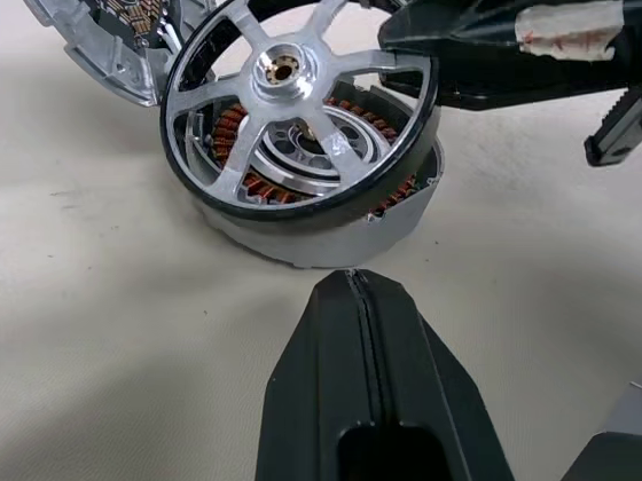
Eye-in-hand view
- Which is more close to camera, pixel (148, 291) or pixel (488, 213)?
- pixel (148, 291)
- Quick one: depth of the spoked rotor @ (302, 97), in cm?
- 12.3 cm
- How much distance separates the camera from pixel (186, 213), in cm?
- 15.7 cm
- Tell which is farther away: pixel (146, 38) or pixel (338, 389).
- pixel (146, 38)
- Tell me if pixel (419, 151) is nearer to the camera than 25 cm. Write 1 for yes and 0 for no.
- 1
